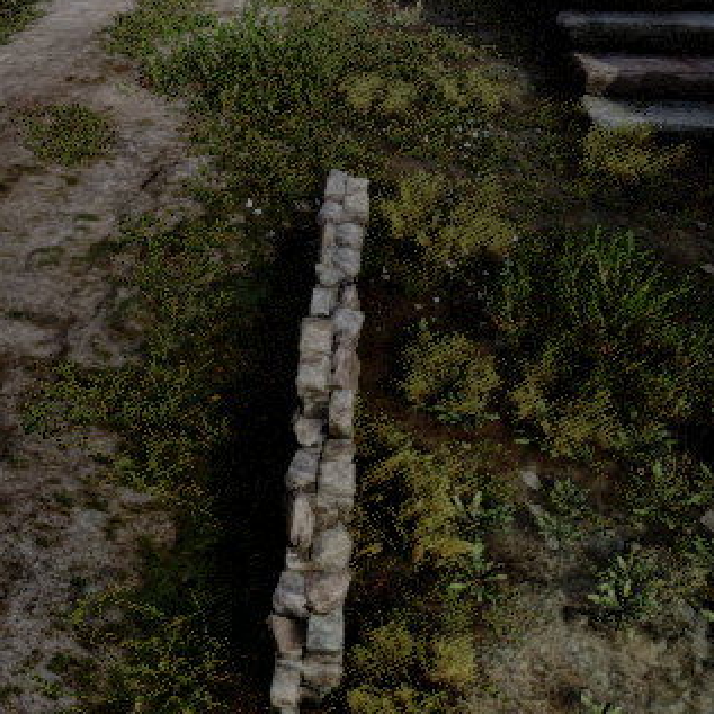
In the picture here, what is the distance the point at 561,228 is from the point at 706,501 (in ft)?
8.09

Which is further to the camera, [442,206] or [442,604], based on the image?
[442,206]

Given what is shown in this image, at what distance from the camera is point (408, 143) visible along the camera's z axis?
274 inches

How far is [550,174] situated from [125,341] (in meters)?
4.20

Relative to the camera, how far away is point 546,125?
753 centimetres

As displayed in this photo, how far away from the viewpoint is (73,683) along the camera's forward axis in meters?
2.82

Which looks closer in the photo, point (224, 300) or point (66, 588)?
point (66, 588)

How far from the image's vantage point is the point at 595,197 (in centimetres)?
649

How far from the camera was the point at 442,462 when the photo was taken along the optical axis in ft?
12.6

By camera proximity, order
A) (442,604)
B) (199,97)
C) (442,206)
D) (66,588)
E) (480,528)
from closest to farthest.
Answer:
1. (66,588)
2. (442,604)
3. (480,528)
4. (442,206)
5. (199,97)

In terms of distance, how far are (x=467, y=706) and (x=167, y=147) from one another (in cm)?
514

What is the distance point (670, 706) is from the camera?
3.26m

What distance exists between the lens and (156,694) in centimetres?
284

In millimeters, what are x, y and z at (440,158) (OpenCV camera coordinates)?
(700, -1775, 6801)

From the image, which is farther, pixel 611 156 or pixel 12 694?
pixel 611 156

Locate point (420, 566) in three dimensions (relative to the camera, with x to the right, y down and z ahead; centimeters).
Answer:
(29, 104, 361)

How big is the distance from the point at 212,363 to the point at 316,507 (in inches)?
67.2

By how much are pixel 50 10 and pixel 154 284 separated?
21.3 ft

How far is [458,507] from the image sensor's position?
3.85 meters

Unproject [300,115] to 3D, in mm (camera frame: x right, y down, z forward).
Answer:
(-583, -2294, 7015)

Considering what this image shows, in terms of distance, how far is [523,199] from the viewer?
248 inches

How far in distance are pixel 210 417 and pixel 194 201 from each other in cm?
231

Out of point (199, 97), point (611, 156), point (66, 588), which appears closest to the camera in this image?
point (66, 588)
